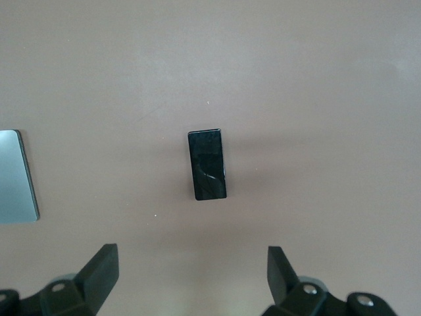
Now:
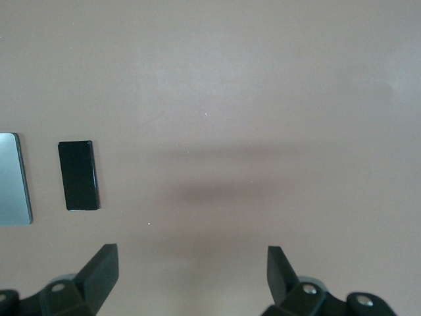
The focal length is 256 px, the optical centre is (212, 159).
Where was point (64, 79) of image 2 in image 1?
[63, 73]
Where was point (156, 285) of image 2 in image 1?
[165, 276]
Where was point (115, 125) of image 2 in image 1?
[117, 117]
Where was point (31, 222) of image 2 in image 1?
[38, 218]
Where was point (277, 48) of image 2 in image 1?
[278, 31]
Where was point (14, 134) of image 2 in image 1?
[16, 131]
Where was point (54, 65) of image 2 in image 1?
[52, 59]
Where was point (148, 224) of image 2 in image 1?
[155, 216]
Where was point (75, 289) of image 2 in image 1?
on the gripper
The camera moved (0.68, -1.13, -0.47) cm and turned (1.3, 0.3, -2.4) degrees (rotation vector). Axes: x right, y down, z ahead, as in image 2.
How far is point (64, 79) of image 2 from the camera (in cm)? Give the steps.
Same point in image 1: (63, 73)
Lens distortion: small
Without the rotation = (63, 73) rotated by (-1.3, -0.3, 2.4) degrees = (66, 73)
Parallax in y = 73 - 79 = -6 px, too small to triangulate
Estimated depth ≈ 52.5 cm
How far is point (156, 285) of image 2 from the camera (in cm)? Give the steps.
Same point in image 1: (165, 276)
Lens distortion: small
Without the rotation = (165, 276) rotated by (-1.3, -0.3, 2.4) degrees = (158, 281)
Parallax in y = 281 - 285 = -4 px, too small to triangulate
Estimated depth ≈ 61.2 cm
